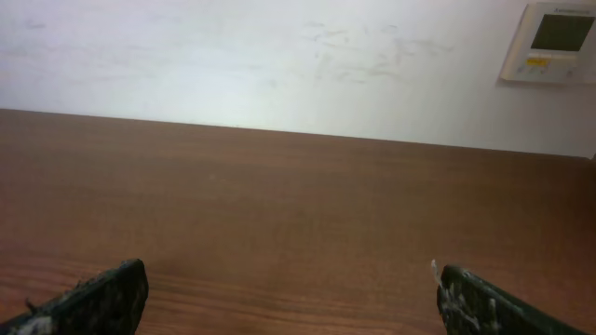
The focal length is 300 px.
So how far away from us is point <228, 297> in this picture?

Around 28.2 cm

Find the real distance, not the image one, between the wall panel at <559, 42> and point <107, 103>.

Around 85.3 cm

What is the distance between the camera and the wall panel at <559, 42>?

Around 50.7 cm

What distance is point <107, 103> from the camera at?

Around 62.9 cm

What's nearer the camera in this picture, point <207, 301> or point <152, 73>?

Point <207, 301>

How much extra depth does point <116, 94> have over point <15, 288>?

Around 34.1 cm

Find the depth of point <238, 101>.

Around 60.8 cm

